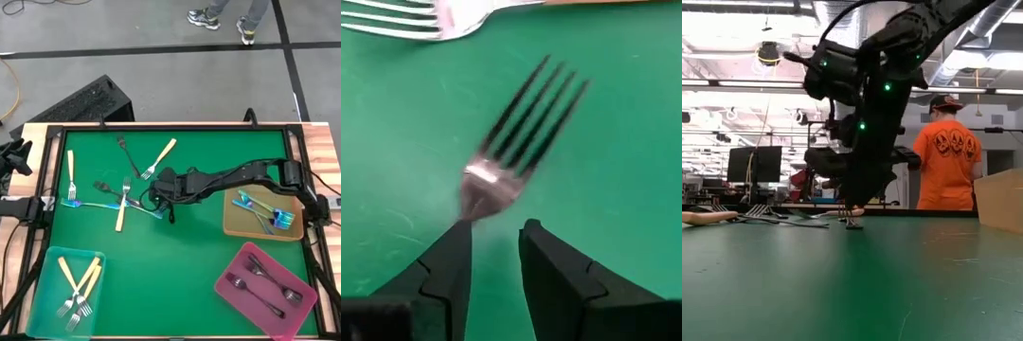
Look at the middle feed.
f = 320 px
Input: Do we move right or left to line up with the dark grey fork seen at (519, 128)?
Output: right
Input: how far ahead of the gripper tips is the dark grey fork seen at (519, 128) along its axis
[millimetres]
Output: around 47 mm
